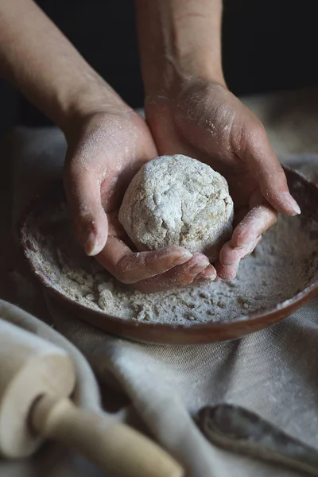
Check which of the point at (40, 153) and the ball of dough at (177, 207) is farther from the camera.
The point at (40, 153)
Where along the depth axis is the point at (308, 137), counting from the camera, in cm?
Around 92.6cm
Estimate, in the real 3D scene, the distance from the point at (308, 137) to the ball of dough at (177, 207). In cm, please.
Around 27.9cm
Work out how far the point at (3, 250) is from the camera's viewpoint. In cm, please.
Around 79.3cm
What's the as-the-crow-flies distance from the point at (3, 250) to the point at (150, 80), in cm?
Around 20.5cm
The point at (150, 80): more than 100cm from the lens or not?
Nope
